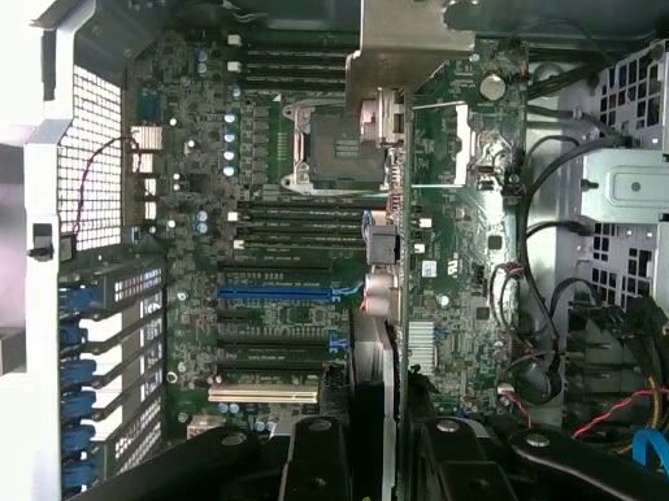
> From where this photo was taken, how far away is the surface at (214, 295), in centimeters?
41.6 cm
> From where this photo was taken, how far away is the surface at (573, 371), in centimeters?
36.3 cm
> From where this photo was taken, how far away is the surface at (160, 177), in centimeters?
40.2 cm
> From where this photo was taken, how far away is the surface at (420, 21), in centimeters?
10.3 cm
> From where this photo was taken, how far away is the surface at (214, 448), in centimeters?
9.7 cm
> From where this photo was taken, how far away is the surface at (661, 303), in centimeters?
33.3 cm
